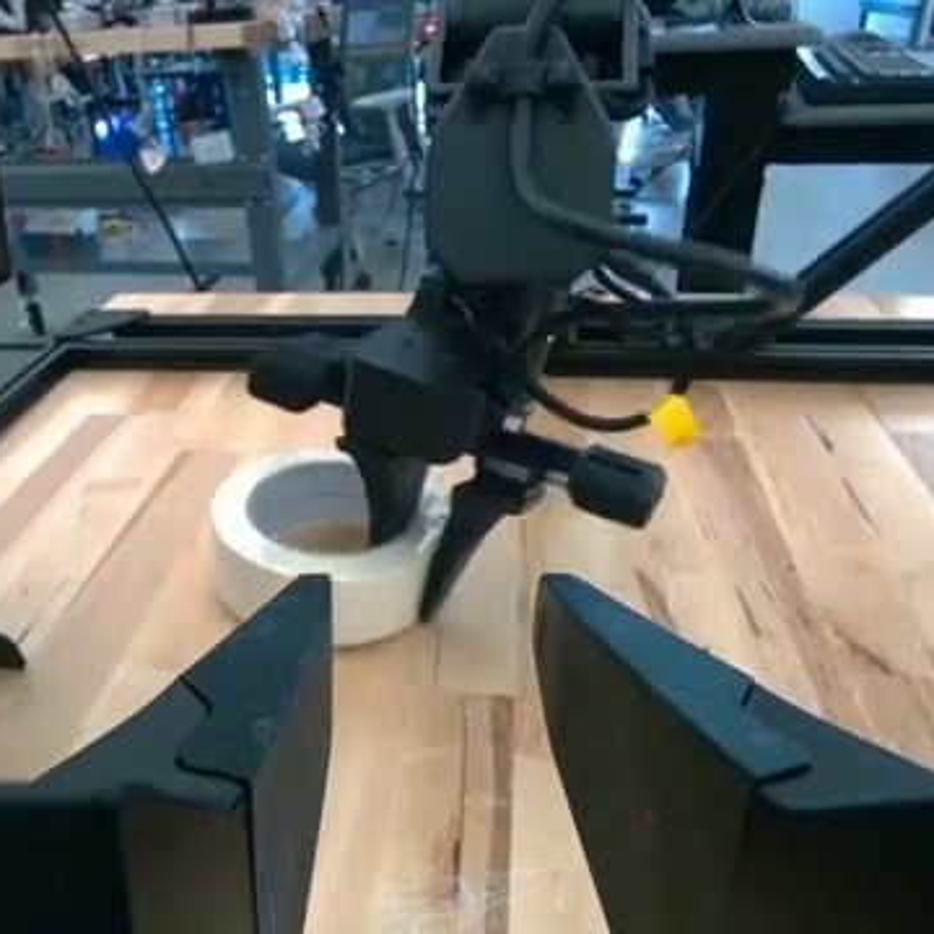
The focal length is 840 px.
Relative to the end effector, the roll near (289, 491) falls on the left.
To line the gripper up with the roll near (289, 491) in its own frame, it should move 5 centimetres left and 10 centimetres down.
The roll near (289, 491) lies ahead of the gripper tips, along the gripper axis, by 31 centimetres.
